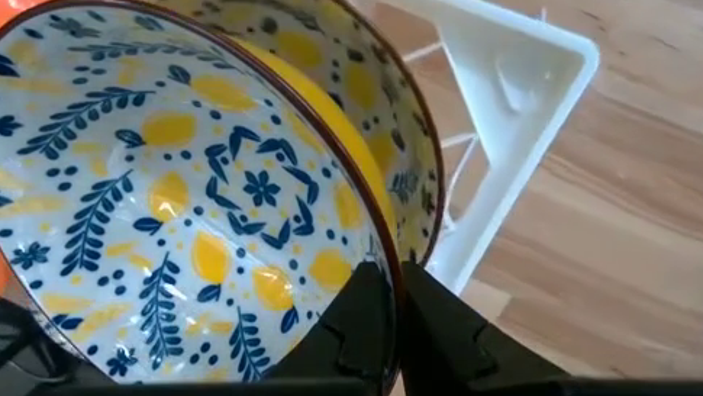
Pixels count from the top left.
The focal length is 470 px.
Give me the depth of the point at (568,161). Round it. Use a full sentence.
The distance from the camera to the point at (568,161) is 0.31 meters.

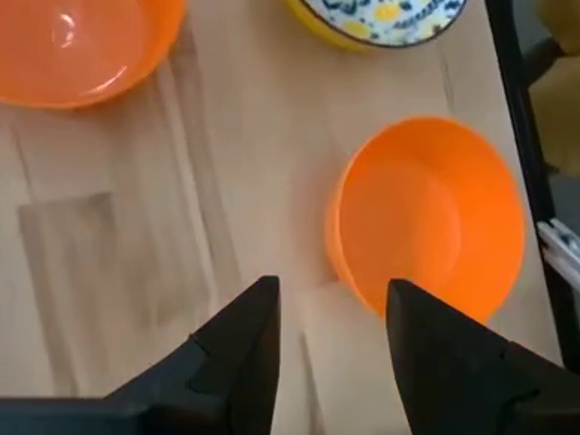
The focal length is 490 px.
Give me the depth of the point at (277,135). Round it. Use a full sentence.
The distance from the camera to the point at (277,135) is 0.28 meters.

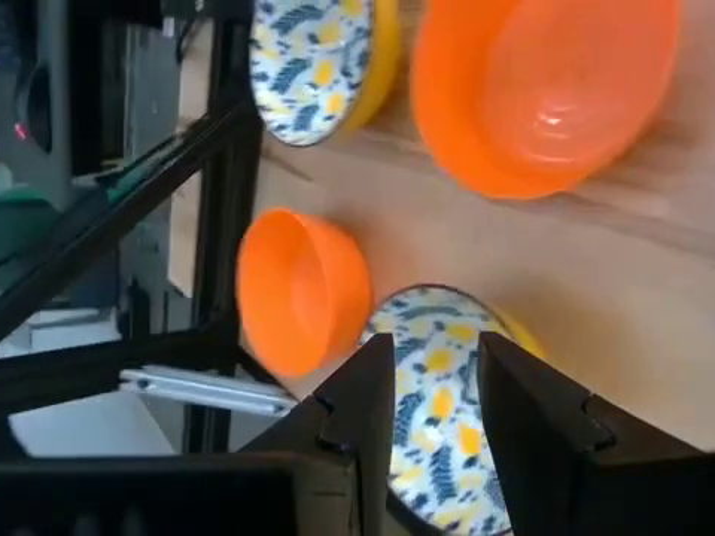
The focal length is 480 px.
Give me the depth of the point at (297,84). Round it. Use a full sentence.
The distance from the camera to the point at (297,84) is 0.34 meters.

